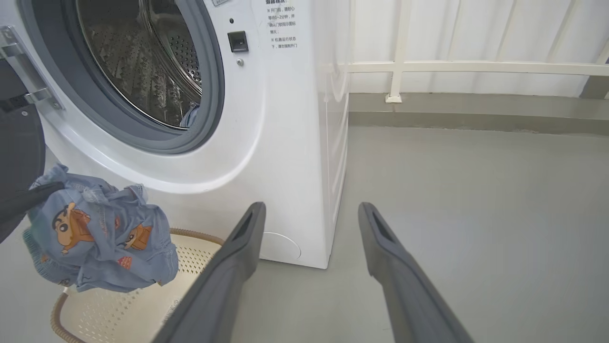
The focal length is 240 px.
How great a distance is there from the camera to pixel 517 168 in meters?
0.680

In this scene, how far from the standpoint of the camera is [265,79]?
0.861 ft

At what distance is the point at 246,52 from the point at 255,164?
147 millimetres

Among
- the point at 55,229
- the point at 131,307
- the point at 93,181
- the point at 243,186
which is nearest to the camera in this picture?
the point at 55,229

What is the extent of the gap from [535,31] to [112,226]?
1.255 metres

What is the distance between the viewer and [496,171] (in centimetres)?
67.8

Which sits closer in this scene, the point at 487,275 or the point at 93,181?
the point at 93,181

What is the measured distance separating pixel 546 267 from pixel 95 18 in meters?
0.994

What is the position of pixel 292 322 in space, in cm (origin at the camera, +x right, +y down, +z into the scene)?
(-1.6, 27.7, 41.4)

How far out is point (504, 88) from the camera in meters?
0.921

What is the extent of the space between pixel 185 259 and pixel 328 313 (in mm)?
314

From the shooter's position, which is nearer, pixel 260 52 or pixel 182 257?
pixel 260 52

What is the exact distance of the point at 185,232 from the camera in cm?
45.2

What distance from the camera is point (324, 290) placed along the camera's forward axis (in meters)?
0.456

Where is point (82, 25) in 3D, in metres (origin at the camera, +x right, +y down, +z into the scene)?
(-0.356, -0.233, 0.357)

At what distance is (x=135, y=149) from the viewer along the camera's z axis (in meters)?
0.413

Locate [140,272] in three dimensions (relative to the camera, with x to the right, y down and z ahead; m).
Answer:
(-0.188, 0.121, 0.265)

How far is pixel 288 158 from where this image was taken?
31.6cm

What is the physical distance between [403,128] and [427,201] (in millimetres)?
413

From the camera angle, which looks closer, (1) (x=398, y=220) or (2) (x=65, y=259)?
(2) (x=65, y=259)

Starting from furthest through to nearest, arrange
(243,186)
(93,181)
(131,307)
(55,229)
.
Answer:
(131,307)
(243,186)
(93,181)
(55,229)

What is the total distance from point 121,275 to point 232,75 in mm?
264

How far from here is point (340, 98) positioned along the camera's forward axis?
444mm
